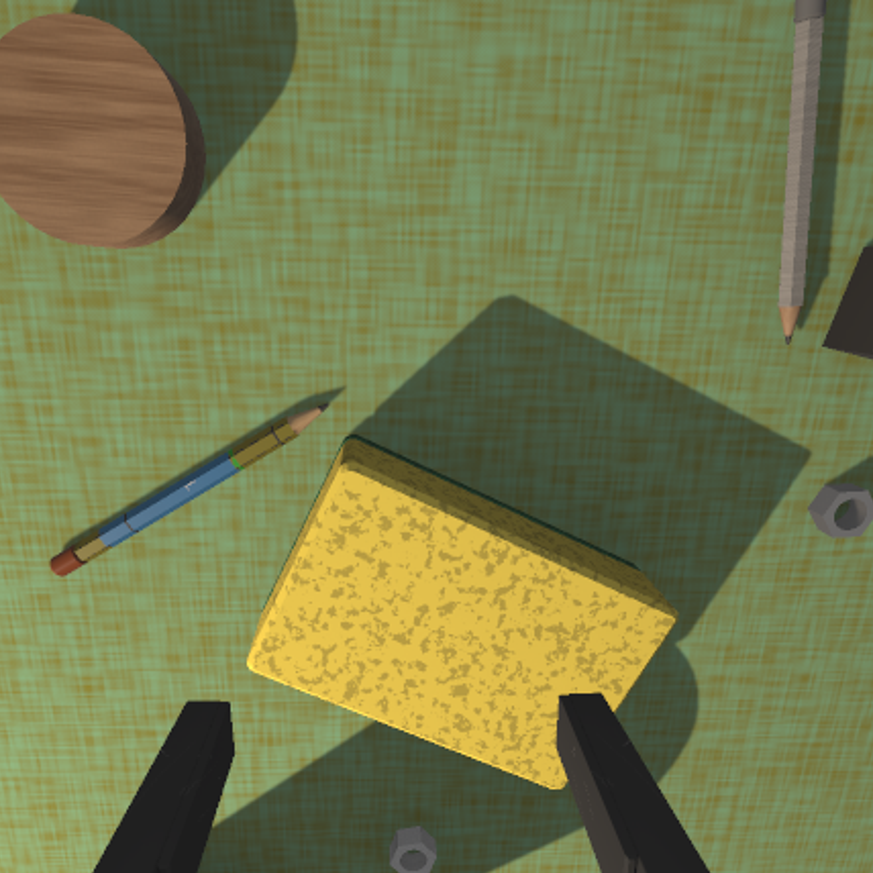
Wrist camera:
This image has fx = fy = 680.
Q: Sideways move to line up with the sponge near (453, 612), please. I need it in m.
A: 0.018 meters to the right to line up with the sponge near (453, 612).
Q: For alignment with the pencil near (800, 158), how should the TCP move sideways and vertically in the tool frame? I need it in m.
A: Approximately 0.116 meters to the right and 0.107 meters up.
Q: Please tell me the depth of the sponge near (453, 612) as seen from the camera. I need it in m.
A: Maybe 0.199 meters.
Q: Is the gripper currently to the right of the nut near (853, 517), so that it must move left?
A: No
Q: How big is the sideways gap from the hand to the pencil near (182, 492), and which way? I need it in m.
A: Around 0.066 meters to the left.
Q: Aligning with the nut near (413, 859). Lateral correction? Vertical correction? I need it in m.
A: That's 0.009 meters to the right and 0.145 meters down.
